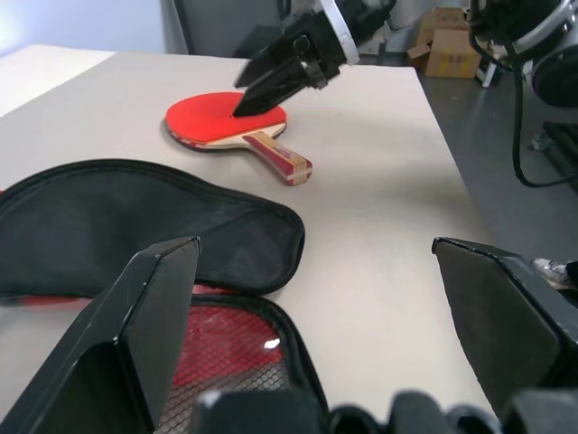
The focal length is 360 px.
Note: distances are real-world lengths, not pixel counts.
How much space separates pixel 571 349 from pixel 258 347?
0.595 feet

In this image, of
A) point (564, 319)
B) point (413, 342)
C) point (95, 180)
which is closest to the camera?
point (564, 319)

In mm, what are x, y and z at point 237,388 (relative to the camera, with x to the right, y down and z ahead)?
(-30, 97, 200)

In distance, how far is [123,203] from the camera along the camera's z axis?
1.065ft

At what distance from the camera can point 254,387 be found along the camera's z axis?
20.8 cm

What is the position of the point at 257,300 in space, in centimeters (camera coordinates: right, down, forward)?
(-2.1, 5.5, 23.6)

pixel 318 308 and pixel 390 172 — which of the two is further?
pixel 390 172

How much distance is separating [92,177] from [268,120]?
0.710ft

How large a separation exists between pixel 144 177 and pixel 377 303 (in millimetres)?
252

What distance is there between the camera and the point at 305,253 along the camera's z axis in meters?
0.300

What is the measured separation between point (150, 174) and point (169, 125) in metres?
0.127

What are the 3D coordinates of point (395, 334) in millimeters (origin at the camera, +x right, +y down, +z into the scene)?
(73, 81, 245)

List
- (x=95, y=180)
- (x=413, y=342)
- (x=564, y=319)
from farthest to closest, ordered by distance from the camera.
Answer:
1. (x=95, y=180)
2. (x=413, y=342)
3. (x=564, y=319)

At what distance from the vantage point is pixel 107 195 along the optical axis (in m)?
0.329

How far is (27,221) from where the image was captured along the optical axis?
298 mm

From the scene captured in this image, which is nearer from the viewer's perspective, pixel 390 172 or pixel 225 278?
pixel 225 278

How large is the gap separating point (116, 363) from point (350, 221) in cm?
29.0

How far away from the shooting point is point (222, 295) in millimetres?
235

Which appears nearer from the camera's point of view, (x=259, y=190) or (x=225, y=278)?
(x=225, y=278)

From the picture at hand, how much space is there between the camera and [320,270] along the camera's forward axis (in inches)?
11.31

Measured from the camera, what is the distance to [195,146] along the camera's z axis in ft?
1.412

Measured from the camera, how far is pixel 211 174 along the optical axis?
0.389 meters

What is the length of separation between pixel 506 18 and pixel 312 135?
0.785 ft
